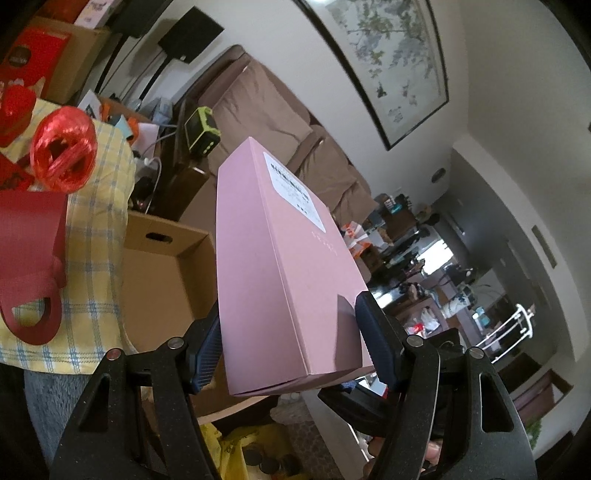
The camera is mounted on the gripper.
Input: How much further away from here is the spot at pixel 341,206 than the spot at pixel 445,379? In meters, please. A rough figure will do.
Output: 1.7
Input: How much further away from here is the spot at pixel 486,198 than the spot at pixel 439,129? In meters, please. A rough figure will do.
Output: 0.4
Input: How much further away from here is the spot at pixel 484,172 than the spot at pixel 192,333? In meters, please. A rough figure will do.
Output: 2.1
